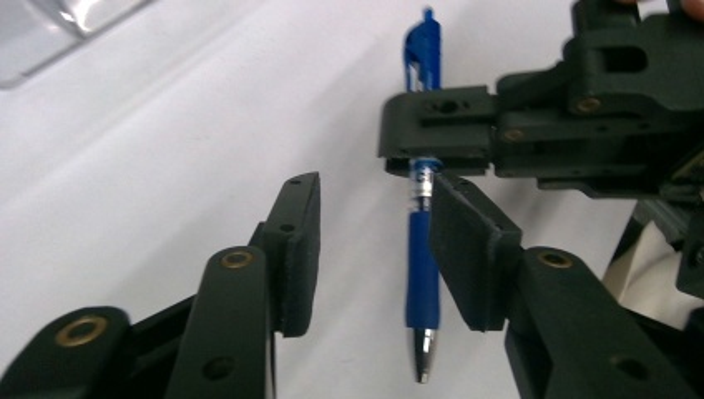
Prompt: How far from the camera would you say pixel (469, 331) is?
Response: Roughly 19 centimeters from the viewpoint.

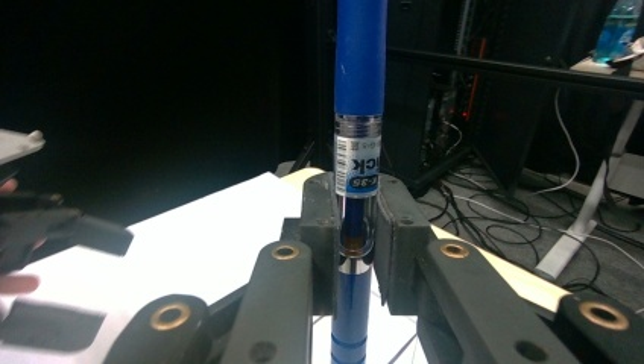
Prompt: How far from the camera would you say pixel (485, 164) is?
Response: Roughly 172 centimeters from the viewpoint.

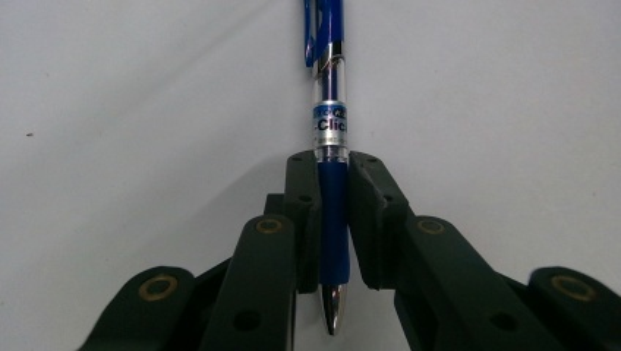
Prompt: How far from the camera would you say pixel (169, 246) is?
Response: Roughly 11 centimeters from the viewpoint.

